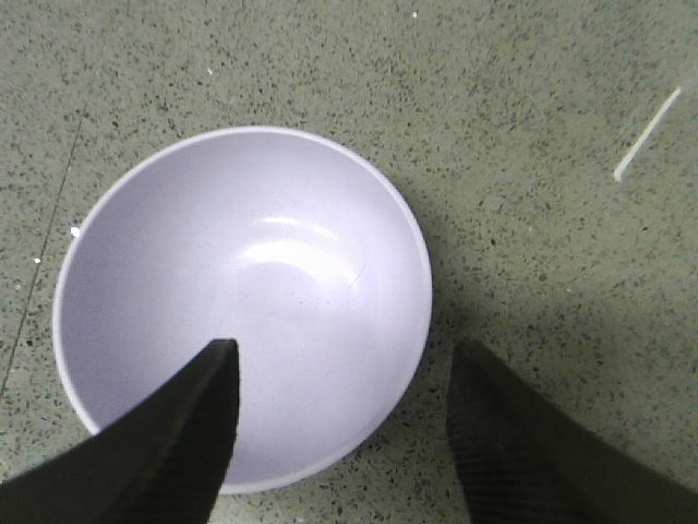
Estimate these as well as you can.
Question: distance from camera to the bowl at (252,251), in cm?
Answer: 24.3 cm

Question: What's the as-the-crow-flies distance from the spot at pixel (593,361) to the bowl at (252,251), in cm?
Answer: 15.7 cm

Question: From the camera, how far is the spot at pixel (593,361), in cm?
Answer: 23.6 cm

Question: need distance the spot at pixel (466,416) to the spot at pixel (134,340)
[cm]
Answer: 15.0 cm

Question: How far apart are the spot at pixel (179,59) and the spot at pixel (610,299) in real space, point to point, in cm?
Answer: 25.5 cm

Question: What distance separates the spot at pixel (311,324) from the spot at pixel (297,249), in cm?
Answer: 3.4 cm

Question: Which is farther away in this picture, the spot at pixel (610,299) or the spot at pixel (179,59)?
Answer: The spot at pixel (179,59)

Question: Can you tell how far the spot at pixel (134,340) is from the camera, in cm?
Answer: 21.3 cm

